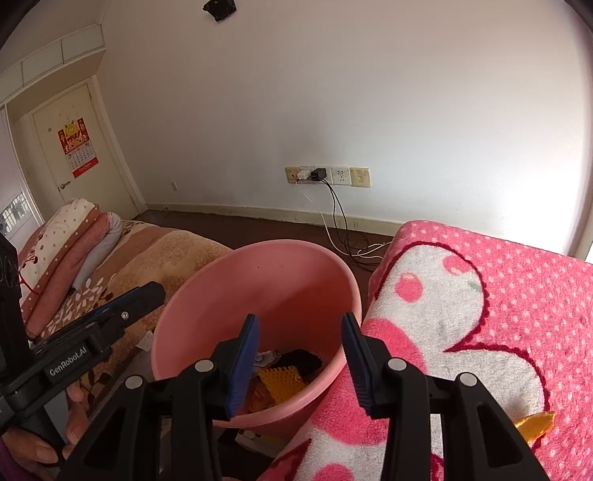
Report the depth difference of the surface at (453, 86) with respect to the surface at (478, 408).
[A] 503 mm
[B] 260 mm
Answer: A
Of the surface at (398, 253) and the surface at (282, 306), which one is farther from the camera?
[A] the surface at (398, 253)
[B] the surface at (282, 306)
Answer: B
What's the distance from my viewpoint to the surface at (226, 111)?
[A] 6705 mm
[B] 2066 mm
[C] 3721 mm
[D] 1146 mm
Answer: D
